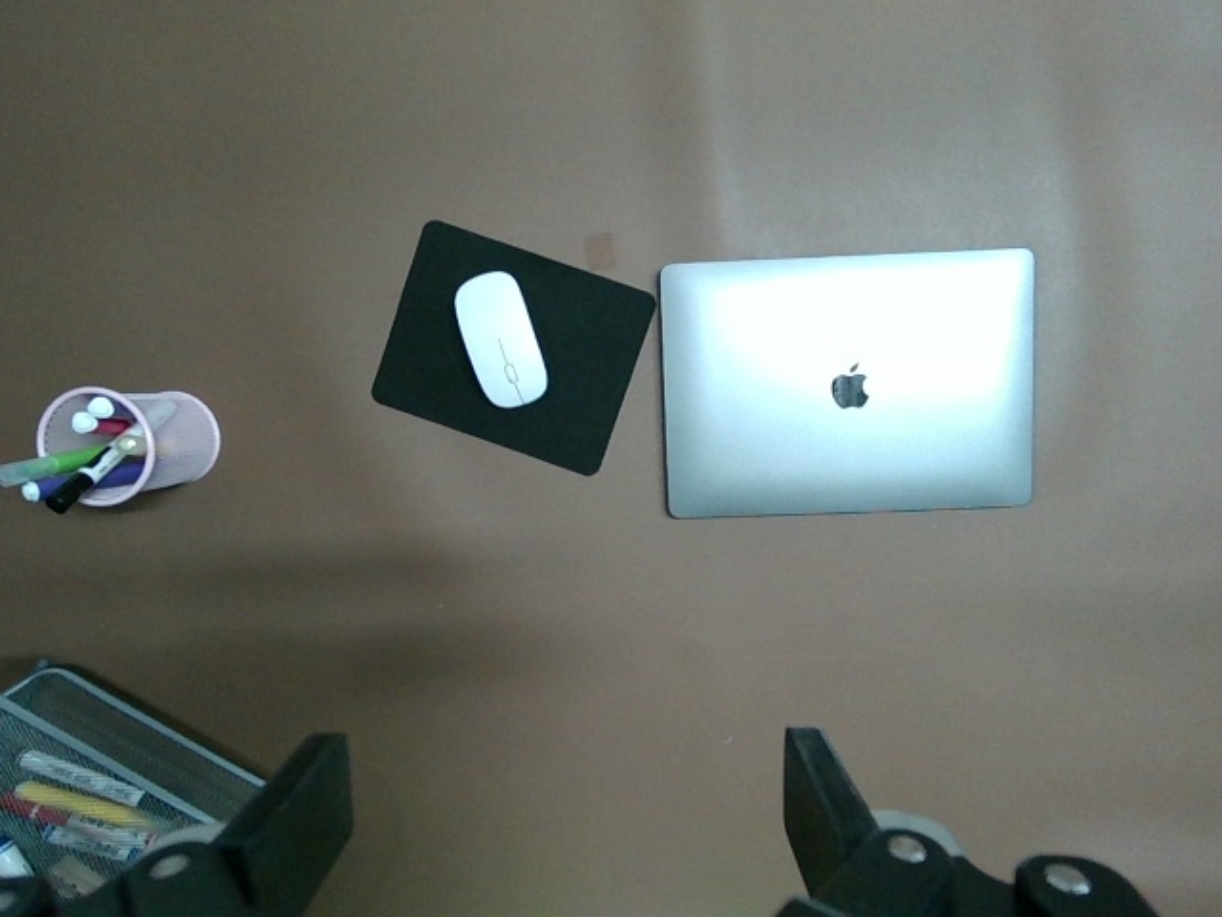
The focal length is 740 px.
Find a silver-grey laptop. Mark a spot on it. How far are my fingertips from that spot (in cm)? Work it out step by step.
Where the fingertips would meet: at (570, 746), depth ≈ 16.4 cm
Silver-grey laptop: at (860, 383), depth ≈ 61.0 cm
Forward = object depth − fingertip depth = 61.0 − 16.4 = 44.6 cm
Right of the fingertips ≈ 21.1 cm
Down from the fingertips ≈ -13.1 cm
Distance = √(forward² + right² + down²) = √(44.6² + 21.1² + (-13.1)²) = 51.0 cm
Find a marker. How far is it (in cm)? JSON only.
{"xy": [35, 491], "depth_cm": 53.1}
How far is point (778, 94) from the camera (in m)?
0.597
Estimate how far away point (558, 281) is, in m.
0.619
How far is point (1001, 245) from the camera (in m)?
0.600
